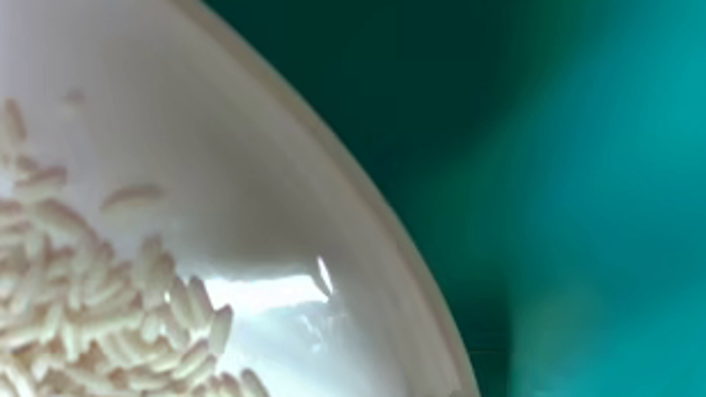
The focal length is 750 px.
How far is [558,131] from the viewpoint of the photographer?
0.08 meters

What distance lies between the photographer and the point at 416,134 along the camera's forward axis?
0.09 m

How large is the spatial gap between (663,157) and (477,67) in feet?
0.08

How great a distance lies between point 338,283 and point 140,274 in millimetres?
23

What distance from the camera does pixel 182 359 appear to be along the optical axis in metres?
0.10

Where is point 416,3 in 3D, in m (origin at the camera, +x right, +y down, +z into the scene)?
(0.007, -0.021, 0.079)

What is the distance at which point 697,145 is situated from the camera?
83 mm

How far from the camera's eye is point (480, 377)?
104 millimetres

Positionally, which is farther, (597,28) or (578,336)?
(578,336)

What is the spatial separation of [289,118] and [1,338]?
4.5 centimetres

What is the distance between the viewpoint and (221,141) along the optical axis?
8.6cm

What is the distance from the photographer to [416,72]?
8.3 cm

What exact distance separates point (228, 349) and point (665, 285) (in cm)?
5.7

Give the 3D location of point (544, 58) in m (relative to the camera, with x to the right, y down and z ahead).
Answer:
(0.021, -0.016, 0.080)

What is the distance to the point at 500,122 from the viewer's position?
0.278 feet

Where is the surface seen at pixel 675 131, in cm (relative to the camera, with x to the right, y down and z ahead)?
(3.8, -0.8, 8.3)

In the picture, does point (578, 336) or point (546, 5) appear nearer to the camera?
point (546, 5)

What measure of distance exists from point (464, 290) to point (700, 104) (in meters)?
0.04

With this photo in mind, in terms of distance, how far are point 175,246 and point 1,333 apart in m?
0.02

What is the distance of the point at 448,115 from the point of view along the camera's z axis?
85 mm
